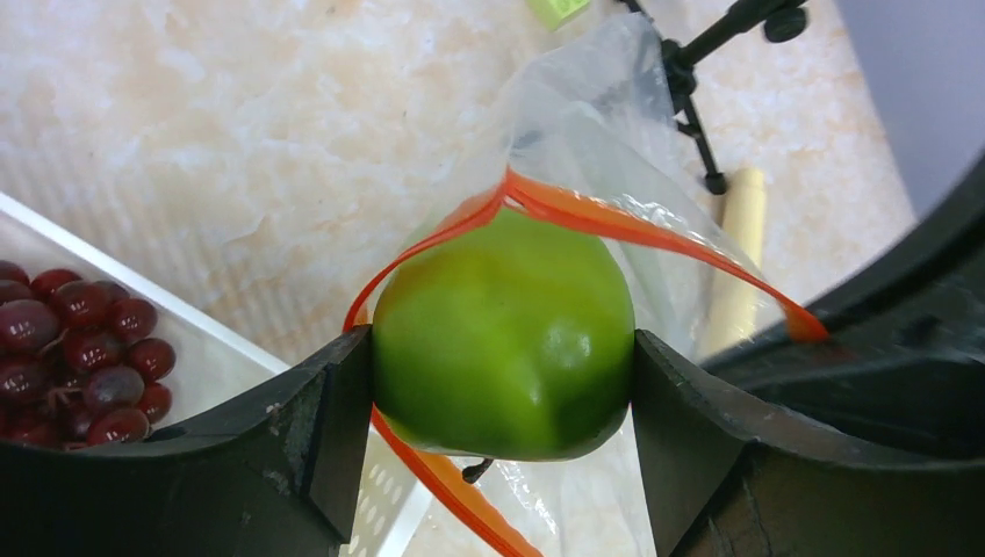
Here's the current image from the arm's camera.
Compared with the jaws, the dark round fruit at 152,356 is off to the left.
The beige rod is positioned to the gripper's right.
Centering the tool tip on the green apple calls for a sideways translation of 1 mm right.
